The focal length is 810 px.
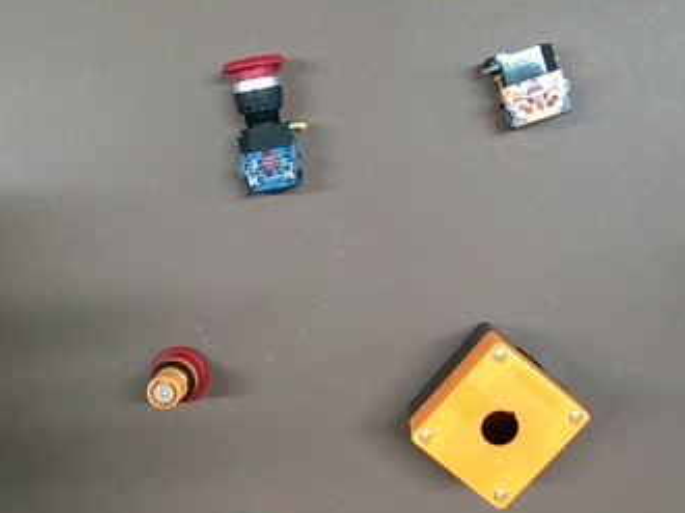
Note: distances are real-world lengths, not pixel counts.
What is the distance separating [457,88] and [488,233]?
90mm

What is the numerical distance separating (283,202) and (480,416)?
0.591ft

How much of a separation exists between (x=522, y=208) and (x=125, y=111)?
25.5 cm

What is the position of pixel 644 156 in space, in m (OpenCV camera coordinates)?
(0.181, -0.058, 0.504)

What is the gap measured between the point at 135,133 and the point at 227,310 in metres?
0.13

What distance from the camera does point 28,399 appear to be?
1.766ft

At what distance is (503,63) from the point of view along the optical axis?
47.8 cm

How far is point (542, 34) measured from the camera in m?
0.50

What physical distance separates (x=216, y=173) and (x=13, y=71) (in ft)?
0.47

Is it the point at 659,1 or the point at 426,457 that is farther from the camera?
the point at 426,457

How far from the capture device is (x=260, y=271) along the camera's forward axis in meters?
0.52

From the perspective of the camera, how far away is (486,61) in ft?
1.60

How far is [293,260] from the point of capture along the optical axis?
1.705ft

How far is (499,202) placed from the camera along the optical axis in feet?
1.67

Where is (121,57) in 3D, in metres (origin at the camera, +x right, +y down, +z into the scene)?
(-0.137, -0.122, 0.509)

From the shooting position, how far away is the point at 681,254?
1.671 feet

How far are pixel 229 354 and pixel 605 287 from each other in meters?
0.24

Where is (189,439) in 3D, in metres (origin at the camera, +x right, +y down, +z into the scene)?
(-0.104, 0.125, 0.537)

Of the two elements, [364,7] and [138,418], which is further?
[138,418]

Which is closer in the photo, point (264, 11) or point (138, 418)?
point (264, 11)

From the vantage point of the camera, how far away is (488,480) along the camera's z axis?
0.47m
